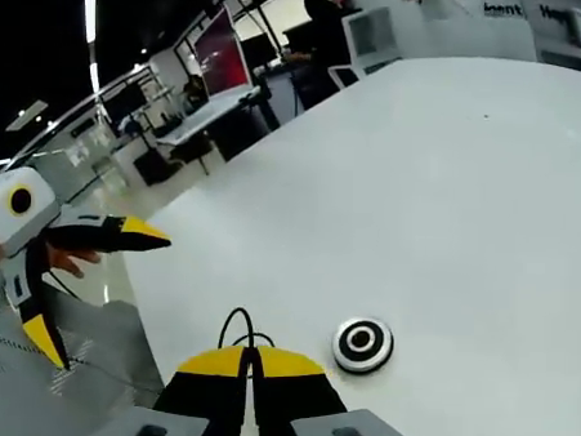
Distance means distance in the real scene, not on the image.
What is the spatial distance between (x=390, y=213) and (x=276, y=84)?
181.4 cm

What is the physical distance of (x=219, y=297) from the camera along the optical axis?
272 millimetres

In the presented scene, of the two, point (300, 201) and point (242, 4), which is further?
point (242, 4)

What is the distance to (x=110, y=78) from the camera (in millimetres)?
3627

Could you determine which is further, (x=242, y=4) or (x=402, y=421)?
(x=242, y=4)

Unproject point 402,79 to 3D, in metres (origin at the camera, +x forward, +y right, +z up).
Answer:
(0.675, 0.341, 0.394)

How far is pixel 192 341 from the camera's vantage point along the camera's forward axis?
0.763ft

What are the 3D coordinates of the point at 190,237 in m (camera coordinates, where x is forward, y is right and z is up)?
(0.391, -0.151, -0.031)

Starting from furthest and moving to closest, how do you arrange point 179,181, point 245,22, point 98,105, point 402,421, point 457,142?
1. point 98,105
2. point 245,22
3. point 179,181
4. point 457,142
5. point 402,421

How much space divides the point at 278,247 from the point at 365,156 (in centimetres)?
20.0

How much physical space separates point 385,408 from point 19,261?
0.997 ft

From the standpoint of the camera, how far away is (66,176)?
3.615 m

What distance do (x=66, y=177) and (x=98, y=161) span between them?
70.9 centimetres

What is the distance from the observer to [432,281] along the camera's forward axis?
0.201m

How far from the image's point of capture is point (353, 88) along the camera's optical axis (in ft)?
2.466

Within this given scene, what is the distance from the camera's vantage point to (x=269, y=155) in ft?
1.755

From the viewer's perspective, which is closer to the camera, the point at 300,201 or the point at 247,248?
the point at 247,248

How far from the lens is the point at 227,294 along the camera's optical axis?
0.892 feet

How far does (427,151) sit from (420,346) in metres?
0.278

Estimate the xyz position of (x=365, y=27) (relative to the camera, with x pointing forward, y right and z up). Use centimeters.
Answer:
(137.9, 52.4, 118.6)

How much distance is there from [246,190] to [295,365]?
386 millimetres

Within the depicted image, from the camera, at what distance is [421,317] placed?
181mm

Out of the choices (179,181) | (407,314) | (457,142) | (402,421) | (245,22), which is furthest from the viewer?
(245,22)
